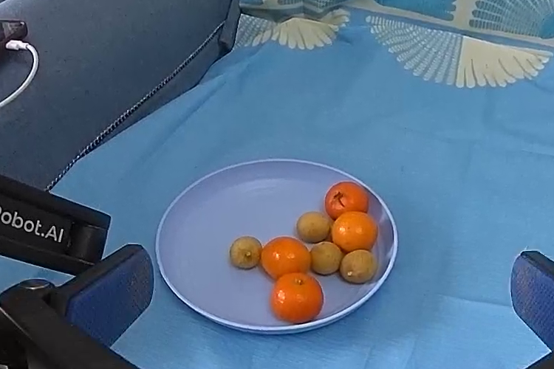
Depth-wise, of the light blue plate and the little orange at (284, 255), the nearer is the little orange.
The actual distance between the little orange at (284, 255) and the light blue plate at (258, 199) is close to 95 millimetres.
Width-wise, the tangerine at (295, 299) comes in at 37 millimetres.
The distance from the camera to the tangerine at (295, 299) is 373 millimetres.
